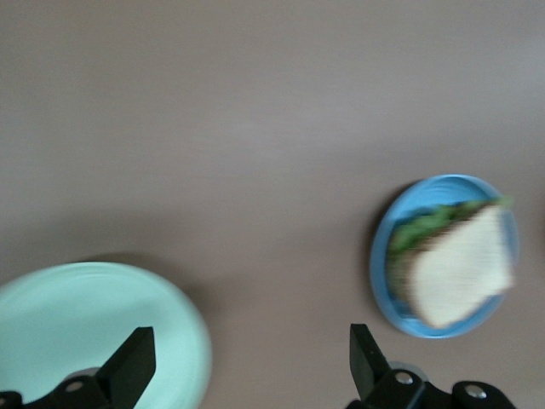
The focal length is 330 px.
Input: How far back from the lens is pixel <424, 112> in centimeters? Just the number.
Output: 39.4
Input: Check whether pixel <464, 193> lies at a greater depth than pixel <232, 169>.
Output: yes
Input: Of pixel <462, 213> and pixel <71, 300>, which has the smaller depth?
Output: pixel <71, 300>
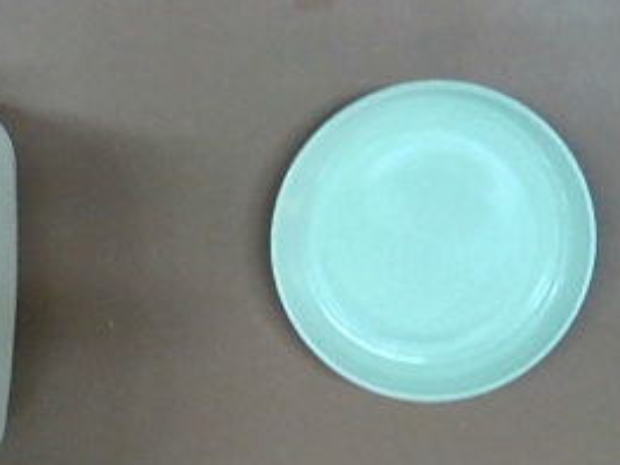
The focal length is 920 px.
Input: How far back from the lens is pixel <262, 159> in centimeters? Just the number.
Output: 57.8
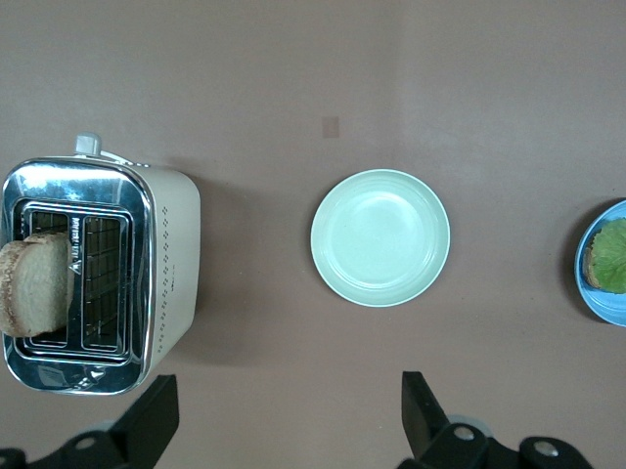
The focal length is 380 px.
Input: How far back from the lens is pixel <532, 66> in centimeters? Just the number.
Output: 53.6
